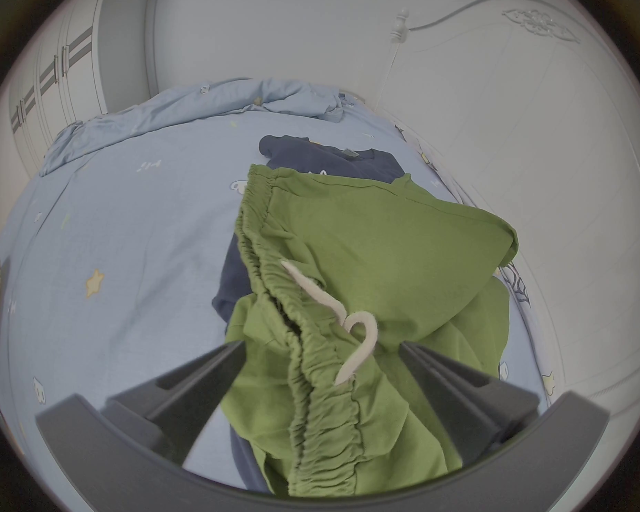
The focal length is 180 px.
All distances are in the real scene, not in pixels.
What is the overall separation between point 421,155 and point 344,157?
330 millimetres

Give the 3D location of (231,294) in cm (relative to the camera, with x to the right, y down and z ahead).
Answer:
(-7.1, 3.1, 13.3)

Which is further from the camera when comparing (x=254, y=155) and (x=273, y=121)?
(x=273, y=121)

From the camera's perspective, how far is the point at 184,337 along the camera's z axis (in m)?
0.120

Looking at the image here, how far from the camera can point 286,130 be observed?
369 millimetres

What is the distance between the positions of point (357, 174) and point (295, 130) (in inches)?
9.60

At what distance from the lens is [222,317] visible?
0.134 metres

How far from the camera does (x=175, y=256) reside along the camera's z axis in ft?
0.513

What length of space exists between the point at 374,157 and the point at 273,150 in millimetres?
213

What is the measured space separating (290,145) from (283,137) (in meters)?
0.051

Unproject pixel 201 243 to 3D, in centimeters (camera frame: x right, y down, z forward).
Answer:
(-12.8, -1.4, 17.2)

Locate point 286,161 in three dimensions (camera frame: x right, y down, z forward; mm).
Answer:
(-48, -135, 236)

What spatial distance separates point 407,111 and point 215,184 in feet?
2.396

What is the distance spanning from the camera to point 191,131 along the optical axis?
318mm

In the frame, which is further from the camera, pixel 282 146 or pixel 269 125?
pixel 269 125

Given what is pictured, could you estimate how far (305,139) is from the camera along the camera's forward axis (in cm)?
32.6

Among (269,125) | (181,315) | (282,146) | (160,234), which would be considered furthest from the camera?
(269,125)

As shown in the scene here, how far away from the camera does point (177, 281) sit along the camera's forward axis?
14.3cm

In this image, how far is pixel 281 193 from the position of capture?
6.94 inches

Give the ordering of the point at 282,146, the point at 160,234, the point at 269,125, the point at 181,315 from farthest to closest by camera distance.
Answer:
the point at 269,125, the point at 282,146, the point at 160,234, the point at 181,315

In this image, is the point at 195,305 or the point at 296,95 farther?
the point at 296,95

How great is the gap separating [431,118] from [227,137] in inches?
23.58

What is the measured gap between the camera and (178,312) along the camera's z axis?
12.9 cm
